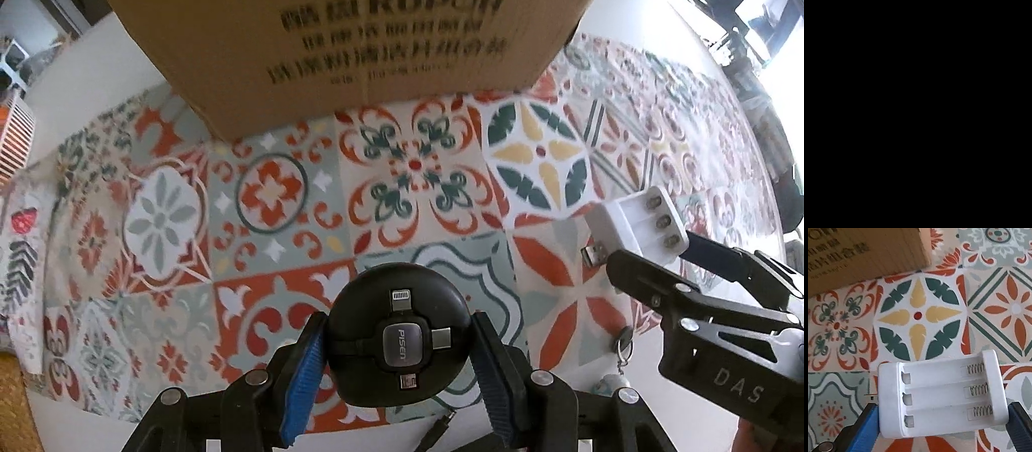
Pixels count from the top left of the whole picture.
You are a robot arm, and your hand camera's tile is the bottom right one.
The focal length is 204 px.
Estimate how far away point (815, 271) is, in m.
0.164
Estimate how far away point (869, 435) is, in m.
0.093
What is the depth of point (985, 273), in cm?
18.7
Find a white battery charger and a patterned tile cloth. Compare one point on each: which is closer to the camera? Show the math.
White battery charger: pixel (940, 397), depth ≈ 11.7 cm
Patterned tile cloth: pixel (1006, 310), depth ≈ 17.5 cm
Depths: 11.7 < 17.5
Answer: white battery charger
